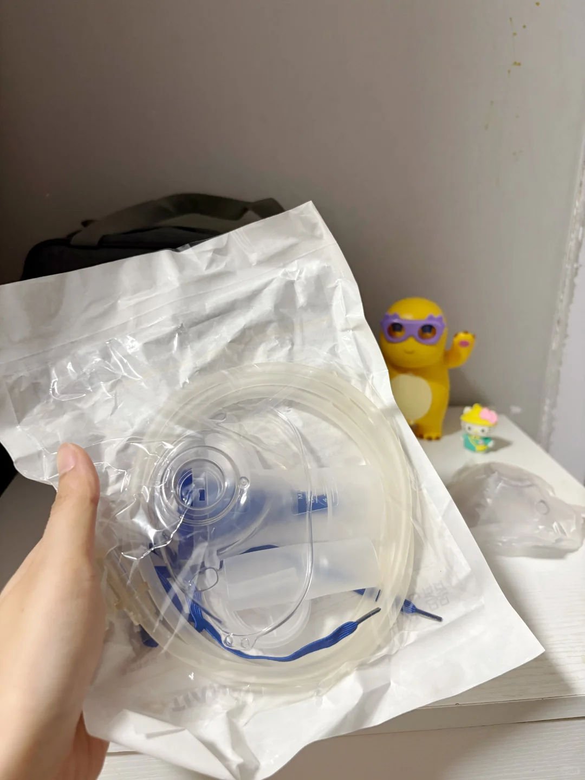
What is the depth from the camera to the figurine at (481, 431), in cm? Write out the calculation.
Edges: (478, 404), (478, 453)
True size parallel to the image plane ≈ 5.0 cm
Size in the image = 453 − 404 = 49 px
Focal length ≈ 590 px
Depth = focal length × true size / size in the image = 590 × 5.0 / 49 = 60.2 cm
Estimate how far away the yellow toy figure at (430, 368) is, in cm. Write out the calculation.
Edges: (426, 299), (426, 439)
True size parallel to the image plane ≈ 15.0 cm
Size in the image = 439 − 299 = 140 px
Depth = focal length × true size / size in the image = 590 × 15.0 / 140 = 63.2 cm
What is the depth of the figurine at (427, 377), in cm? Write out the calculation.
Edges: (425, 298), (425, 439)
True size parallel to the image plane ≈ 15.1 cm
Size in the image = 439 − 298 = 141 px
Depth = focal length × true size / size in the image = 590 × 15.1 / 141 = 63.2 cm
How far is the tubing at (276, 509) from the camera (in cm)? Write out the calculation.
Edges: (262, 363), (262, 691)
True size parallel to the image plane ≈ 15.0 cm
Size in the image = 691 − 363 = 328 px
Depth = focal length × true size / size in the image = 590 × 15.0 / 328 = 27.0 cm
